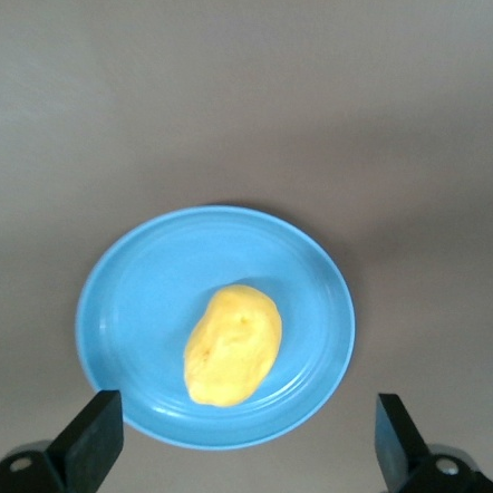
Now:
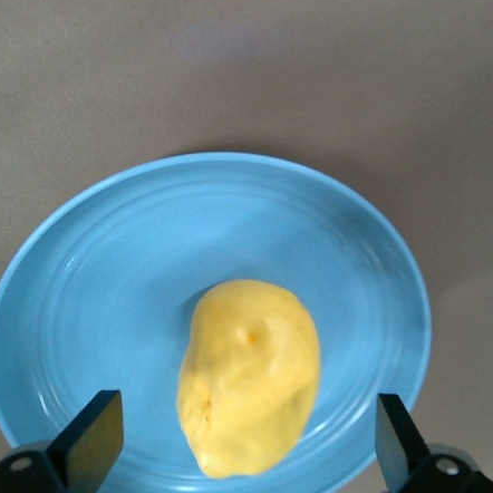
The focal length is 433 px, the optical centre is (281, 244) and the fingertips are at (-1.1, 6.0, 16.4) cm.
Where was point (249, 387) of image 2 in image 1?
[235, 348]
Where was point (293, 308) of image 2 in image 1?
[272, 310]
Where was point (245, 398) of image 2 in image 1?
[231, 353]
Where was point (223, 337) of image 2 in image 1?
[227, 315]
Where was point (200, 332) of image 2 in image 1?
[213, 310]
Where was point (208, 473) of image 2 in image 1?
[192, 396]
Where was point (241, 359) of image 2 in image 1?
[234, 331]
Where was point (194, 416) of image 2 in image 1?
[197, 358]
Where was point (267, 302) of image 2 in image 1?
[257, 302]
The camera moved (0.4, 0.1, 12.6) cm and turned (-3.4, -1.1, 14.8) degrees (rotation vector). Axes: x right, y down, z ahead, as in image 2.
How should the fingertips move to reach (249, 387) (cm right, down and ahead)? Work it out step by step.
In image 1: (235, 348)
Lens distortion: small
With the camera's turn undone = (235, 348) rotated by (3.4, 1.1, -14.8) degrees = (268, 328)
Shift in y = 328 - 387 = -59 px
Pixels from centre = 328 - 244 = 84 px
Depth = (focal length × move down - pixels from centre × move ahead) / shift = (433 × 0.1 - 84 × 12.6) / (-59) = (43.3 - 1058.4) / (-59) = -1015.1 / (-59) = 17.2 cm
Right of the camera = (x - centre x) × depth / focal length = (249 - 281) × 17.2 / 433 = -1.3 cm
Down from the camera = (y - centre y) × depth / focal length = (387 - 244) × 17.2 / 433 = 5.7 cm
From the fingertips = (right, down, depth) - fingertips = (-1.3, 5.7, 17.2) - (-1.1, 6.0, 16.4) = (-0.2, -0.3, 0.8) cm
Between the fingers? maybe
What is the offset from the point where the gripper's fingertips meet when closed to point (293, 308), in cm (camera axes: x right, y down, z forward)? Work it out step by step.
In image 1: (272, 310)
Lens distortion: small, but the parallax is too slight for a reliable depth
Depth by eye ≈ 19.6 cm
Right of the camera = (x - centre x) × depth / focal length = (293 - 281) × 19.6 / 433 = 0.5 cm
Down from the camera = (y - centre y) × depth / focal length = (308 - 244) × 19.6 / 433 = 2.9 cm
From the fingertips = (right, down, depth) - fingertips = (0.5, 2.9, 19.6) - (-1.1, 6.0, 16.4) = (1.6, -3.1, 3.2) cm
Between the fingers? no
